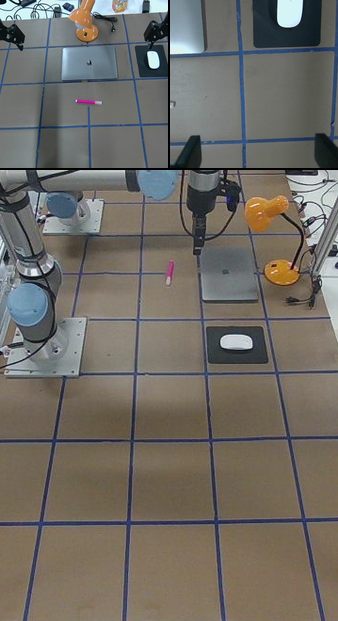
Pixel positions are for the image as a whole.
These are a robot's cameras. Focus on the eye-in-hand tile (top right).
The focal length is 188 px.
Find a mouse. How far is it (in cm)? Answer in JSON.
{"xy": [290, 1], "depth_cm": 42.7}
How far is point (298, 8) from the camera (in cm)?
43.0
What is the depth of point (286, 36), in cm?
46.1
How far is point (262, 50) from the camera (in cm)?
46.7
